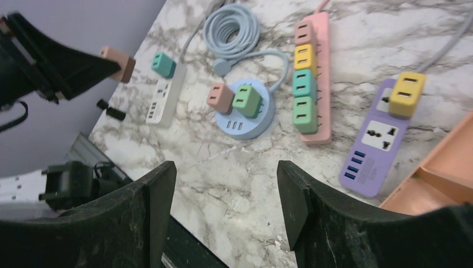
Measured only along the gripper's pointing direction, how far away from the fingertips is the teal plug at (163, 65) in mm? A rough figure will do. Just the number.
364
To get my fingers lined up with the brown cube at (112, 54), which way and how far do I move sideways in mm? A rough figure will do. Just the number. Use signs: + is left.
+171
How far off are the gripper fingertips from the green cube at (247, 100) in mm? A rough figure will do. Just the number.
234
Determine the left-right offset of the teal plug at (163, 65) from the fingertips. In mm, please. A rough figure will do. Just the number. Use signs: + is left.
+149
What's the forward offset of the brown cube at (112, 54) from the fingertips along the tool axis in mm? A rough figure will do. Just the number.
229
